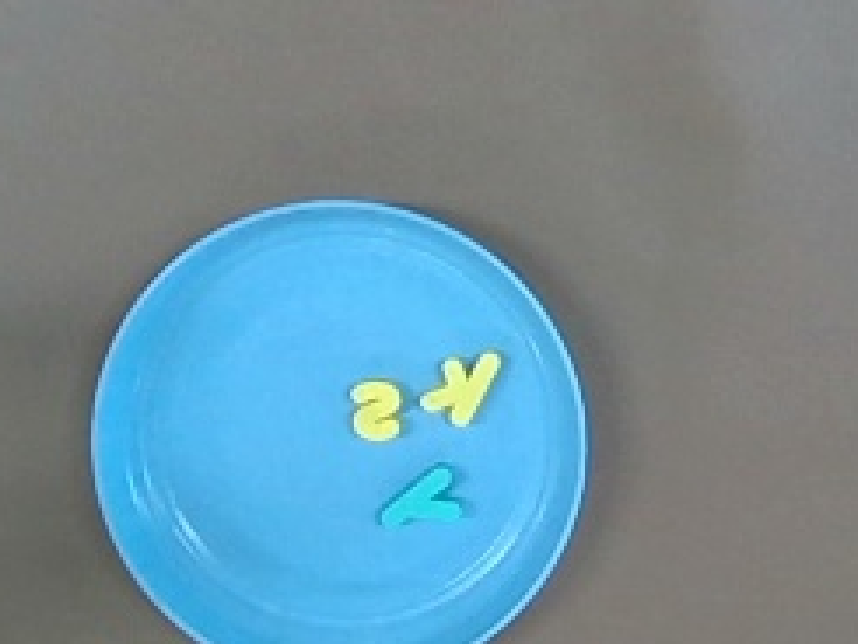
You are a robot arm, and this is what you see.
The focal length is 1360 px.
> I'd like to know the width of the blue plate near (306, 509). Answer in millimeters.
197 millimeters
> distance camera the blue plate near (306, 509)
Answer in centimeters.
56.2 centimeters
